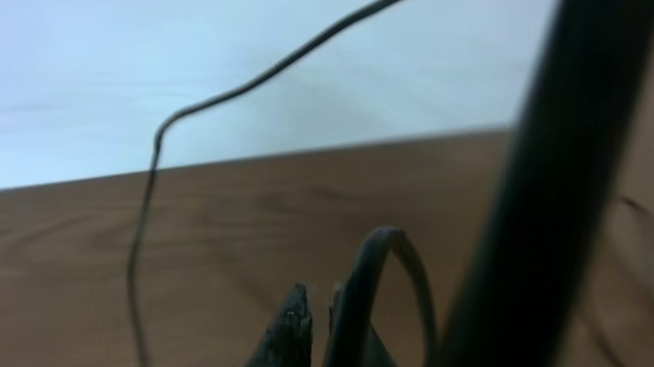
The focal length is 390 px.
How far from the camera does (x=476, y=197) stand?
585 mm

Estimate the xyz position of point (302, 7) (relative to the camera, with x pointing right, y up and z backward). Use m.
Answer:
(-0.025, 0.176, -0.385)

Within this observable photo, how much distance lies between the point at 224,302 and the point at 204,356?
0.07 m

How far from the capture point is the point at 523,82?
542 millimetres

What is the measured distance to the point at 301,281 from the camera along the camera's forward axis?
49.1 centimetres

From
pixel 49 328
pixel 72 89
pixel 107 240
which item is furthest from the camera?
pixel 107 240

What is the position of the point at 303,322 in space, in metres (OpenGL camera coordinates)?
(-0.005, -0.028, -0.077)

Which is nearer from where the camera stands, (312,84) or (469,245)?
(312,84)

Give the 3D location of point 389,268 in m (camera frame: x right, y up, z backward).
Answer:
(0.082, -0.112, -0.509)

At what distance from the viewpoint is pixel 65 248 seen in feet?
1.60

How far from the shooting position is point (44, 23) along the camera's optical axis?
338 mm

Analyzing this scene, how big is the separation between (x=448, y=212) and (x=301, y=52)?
31.0 centimetres

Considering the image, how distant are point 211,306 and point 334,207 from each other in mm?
212

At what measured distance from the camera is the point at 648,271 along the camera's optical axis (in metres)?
0.53

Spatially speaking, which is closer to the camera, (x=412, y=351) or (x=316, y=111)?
(x=412, y=351)

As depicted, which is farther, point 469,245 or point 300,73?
point 469,245

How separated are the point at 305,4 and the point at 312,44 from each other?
0.05 metres

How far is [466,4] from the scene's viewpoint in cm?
42.6

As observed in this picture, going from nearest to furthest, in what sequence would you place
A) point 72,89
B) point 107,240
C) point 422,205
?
point 72,89, point 107,240, point 422,205

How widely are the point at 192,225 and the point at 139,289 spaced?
10.4 cm

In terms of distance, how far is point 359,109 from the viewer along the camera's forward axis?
0.52m

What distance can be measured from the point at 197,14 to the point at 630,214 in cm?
63.0

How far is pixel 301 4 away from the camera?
381 millimetres
